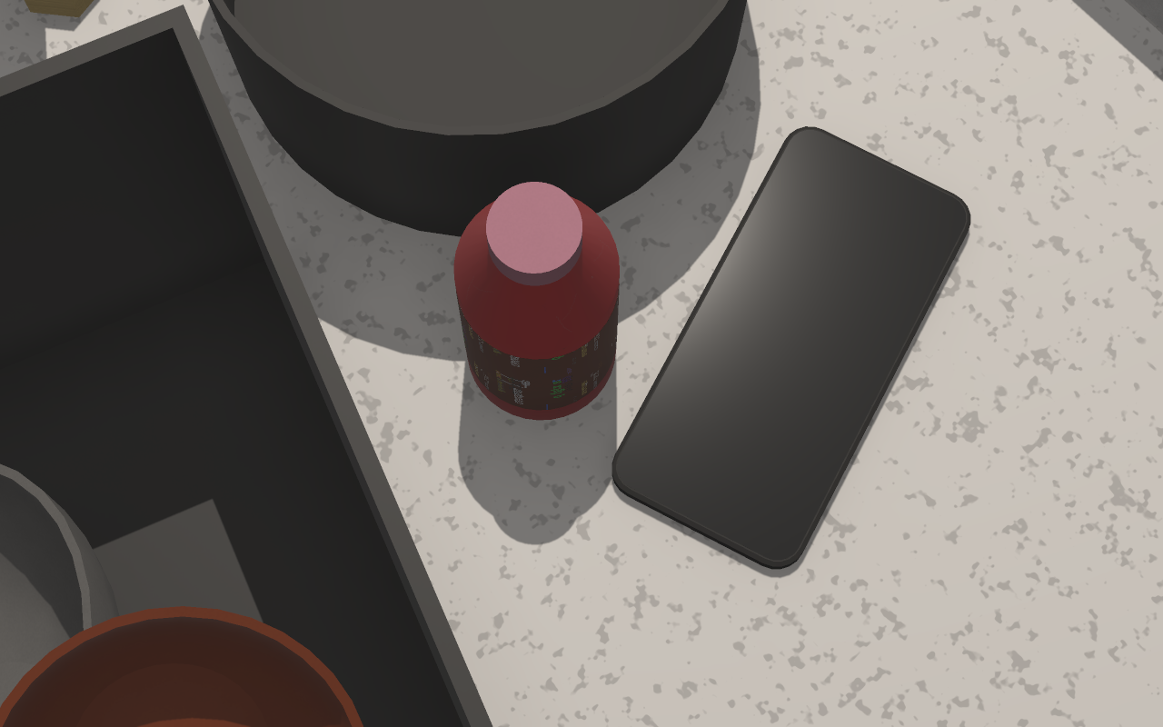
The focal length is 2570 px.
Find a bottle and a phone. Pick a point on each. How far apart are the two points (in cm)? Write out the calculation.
Bottle: at (538, 301), depth ≈ 81.4 cm
Phone: at (790, 347), depth ≈ 92.1 cm
Offset across the image ≈ 9.0 cm
Depth offset = 92.1 - 81.4 = 10.7 cm
Total distance = √(offset across the image² + depth offset²) = √(9.0² + 10.7²) = 14.0 cm
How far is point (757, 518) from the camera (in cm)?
90.4
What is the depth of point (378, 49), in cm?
95.6
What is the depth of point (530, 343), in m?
0.83
